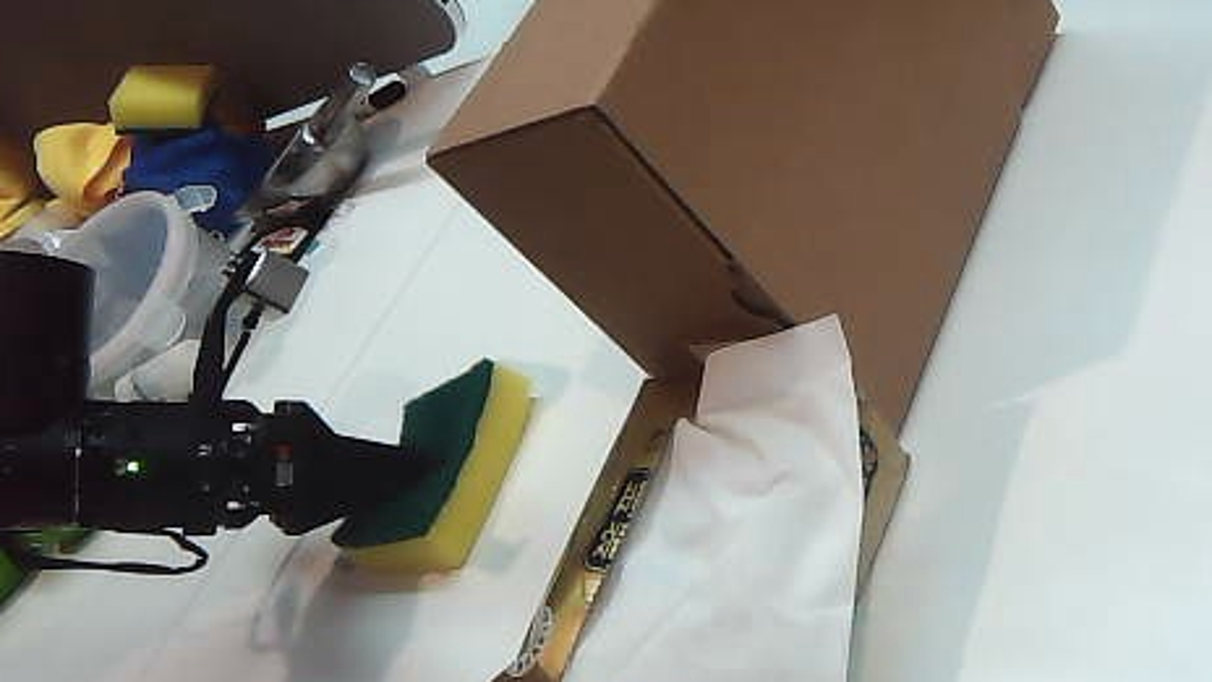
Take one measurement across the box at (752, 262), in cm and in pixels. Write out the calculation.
Real span ≈ 19.4 cm
Endpoints: (431, 154), (939, 325)
Span in the image = √((939 − 431)² + (325 − 154)²) = 536 px
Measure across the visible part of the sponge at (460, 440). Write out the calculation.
Real span ≈ 11.1 cm
Endpoints: (387, 571), (502, 366)
Span in the image = √((502 − 387)² + (571 − 366)²) = 235 px
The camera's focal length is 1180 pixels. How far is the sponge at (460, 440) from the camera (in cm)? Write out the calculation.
Depth = focal length × real span / span in the image = 1180 × 11.1 / 235 = 55.7 cm
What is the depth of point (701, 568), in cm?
36.7
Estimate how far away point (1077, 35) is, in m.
0.536
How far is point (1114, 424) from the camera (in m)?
0.388
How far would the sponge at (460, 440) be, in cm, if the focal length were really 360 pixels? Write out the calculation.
Depth = focal length × real span / span in the image = 360 × 11.1 / 235 = 17.0 cm
